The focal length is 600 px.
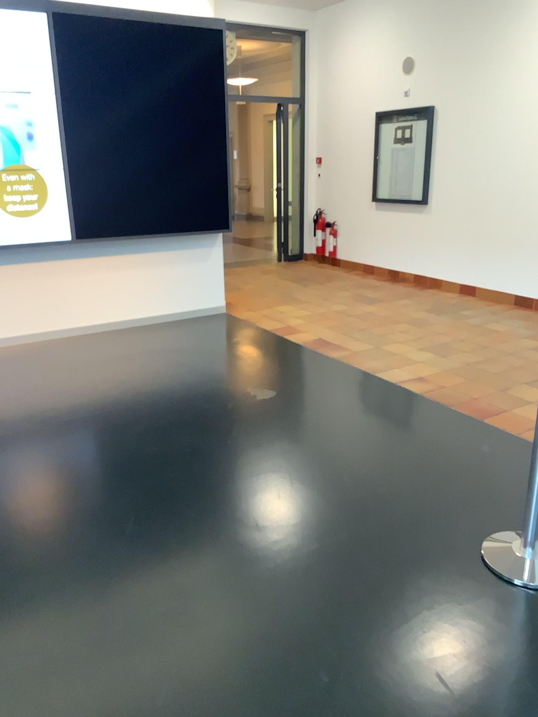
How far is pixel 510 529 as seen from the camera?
2600mm

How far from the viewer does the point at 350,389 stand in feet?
13.6

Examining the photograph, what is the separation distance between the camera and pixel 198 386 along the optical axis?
4.19 metres

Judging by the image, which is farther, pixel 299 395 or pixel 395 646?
pixel 299 395

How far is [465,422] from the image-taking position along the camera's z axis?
3625 mm

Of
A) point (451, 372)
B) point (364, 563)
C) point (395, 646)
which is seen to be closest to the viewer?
point (395, 646)

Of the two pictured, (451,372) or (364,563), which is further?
(451,372)

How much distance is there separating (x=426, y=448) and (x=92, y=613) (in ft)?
6.38

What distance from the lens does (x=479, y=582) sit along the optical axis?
2.25 meters

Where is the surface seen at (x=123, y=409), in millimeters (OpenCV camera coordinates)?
(-926, 374, 3848)

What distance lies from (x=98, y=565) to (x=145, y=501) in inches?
18.8

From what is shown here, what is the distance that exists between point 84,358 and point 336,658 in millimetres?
3430

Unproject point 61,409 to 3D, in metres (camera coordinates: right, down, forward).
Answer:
(-1.33, 0.38, 3.88)

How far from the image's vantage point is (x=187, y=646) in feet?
6.46

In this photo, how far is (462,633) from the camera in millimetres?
2008

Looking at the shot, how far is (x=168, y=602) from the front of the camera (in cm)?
217

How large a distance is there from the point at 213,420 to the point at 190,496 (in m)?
0.86

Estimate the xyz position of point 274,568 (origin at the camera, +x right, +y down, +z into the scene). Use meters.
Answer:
(0.03, 0.85, 2.34)

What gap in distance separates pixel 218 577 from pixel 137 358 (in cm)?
272

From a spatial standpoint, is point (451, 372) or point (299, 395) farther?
point (451, 372)

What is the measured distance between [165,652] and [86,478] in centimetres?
126

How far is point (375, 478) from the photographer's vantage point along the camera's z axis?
2.99 metres

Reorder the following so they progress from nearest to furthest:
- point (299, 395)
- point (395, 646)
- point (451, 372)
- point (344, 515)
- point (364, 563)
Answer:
point (395, 646)
point (364, 563)
point (344, 515)
point (299, 395)
point (451, 372)
